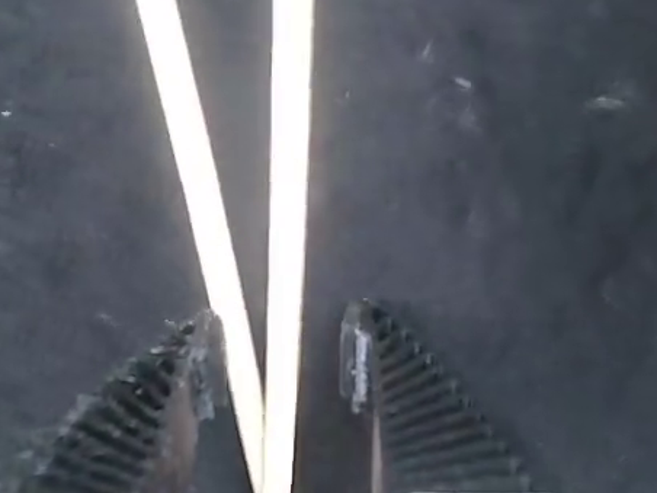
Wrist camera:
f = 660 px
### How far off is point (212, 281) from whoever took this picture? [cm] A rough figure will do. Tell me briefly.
Measured from the camera, point (212, 281) is 13 cm away.

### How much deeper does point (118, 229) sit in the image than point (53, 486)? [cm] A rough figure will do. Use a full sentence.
The distance from the camera to point (118, 229) minus the distance to point (53, 486) comes out to 4 cm.

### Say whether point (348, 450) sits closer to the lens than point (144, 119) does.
Nope

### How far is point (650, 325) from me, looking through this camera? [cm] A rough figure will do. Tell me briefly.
The camera's distance to point (650, 325) comes out to 15 cm.

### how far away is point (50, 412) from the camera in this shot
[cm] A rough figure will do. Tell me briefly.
The range from the camera to point (50, 412) is 13 cm.

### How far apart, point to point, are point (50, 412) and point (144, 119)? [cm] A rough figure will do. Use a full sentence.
The segment joining point (50, 412) and point (144, 119) has a length of 6 cm.

